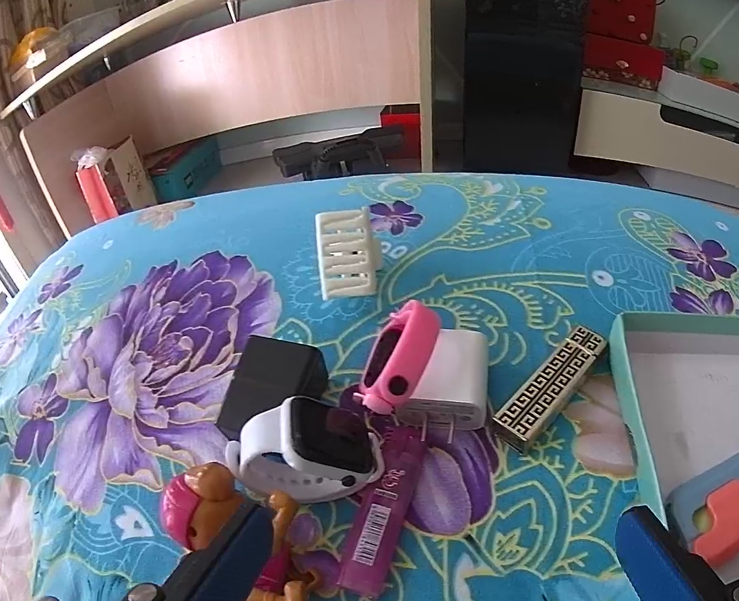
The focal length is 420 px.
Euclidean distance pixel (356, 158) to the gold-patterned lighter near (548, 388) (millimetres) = 973
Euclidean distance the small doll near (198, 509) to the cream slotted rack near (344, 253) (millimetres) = 152
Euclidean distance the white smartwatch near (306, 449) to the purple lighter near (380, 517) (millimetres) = 45
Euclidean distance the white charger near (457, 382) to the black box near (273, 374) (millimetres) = 87
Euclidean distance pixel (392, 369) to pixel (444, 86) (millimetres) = 1414
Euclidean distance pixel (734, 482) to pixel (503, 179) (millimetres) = 295
